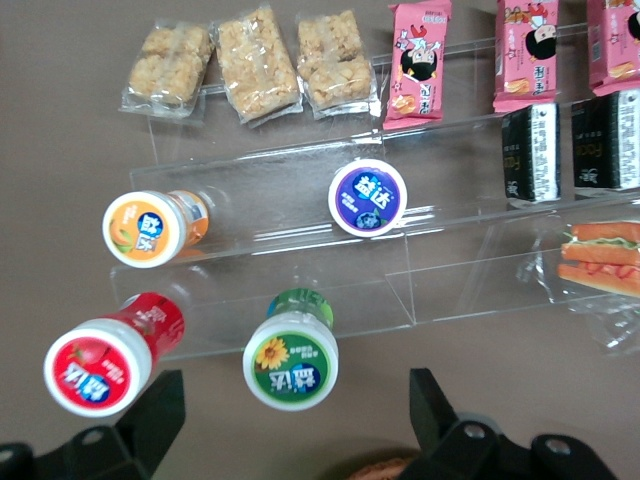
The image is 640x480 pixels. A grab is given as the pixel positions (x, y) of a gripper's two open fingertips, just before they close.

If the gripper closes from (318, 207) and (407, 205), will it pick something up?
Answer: Yes

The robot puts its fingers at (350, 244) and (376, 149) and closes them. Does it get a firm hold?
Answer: Yes

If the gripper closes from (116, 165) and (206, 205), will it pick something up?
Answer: No

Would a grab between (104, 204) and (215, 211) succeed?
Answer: Yes

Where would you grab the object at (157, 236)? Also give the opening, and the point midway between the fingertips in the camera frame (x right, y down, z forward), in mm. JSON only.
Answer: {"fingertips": [[145, 178], [172, 272]], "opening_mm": 76, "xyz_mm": [-129, -11, 300]}

